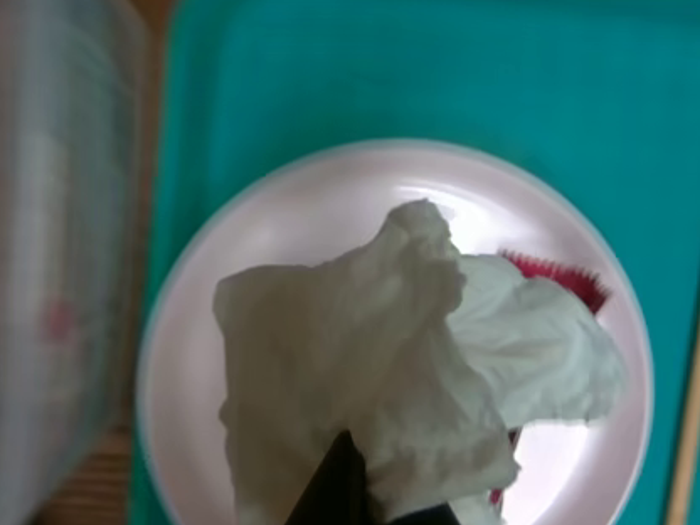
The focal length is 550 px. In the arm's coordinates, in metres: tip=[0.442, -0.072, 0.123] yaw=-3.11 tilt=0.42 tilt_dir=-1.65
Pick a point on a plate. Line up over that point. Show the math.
Plate: at (325, 189)
Going straight down, the gripper lands at: (357, 340)
Error right in the image ≈ -0.012 m
Error up in the image ≈ 0.056 m
Image right, in the arm's axes = (cos(yaw), sin(yaw)) = (cos(-3.11), sin(-3.11)) = (-1.000, -0.032)
Image up, in the arm's axes = (-sin(yaw), cos(yaw)) = (0.032, -1.000)
Move = error right * image right + error up * image up = -0.012 * (-1.000, -0.032) + 0.056 * (0.032, -1.000) = (0.014, -0.056) m
Goal = tip + move = (0.442, -0.072) + (0.014, -0.056) = (0.456, -0.128) m
Distance to move = sqrt(0.014^2 + (-0.056)^2) = 0.058 m
Lined up before the move (within 0.02 m)? 0.058 >= 0.02, so no
